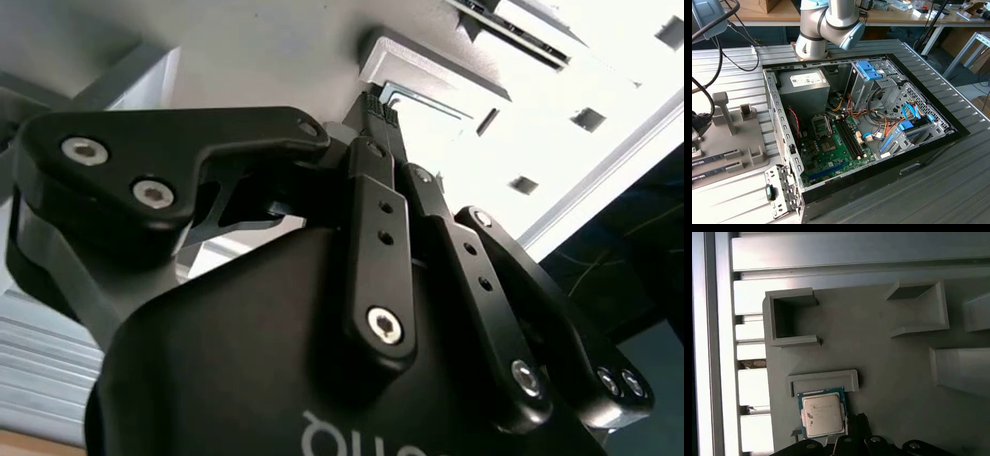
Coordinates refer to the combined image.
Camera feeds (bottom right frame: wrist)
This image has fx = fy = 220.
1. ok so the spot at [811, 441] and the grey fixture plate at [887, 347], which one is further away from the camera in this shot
The grey fixture plate at [887, 347]
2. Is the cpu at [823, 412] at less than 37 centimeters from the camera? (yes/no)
Yes
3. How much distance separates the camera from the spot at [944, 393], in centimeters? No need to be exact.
Approximately 19 centimeters
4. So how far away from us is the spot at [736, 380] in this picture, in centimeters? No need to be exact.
Approximately 20 centimeters
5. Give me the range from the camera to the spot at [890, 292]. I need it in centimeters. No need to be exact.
Approximately 18 centimeters
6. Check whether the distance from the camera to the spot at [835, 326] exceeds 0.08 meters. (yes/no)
Yes
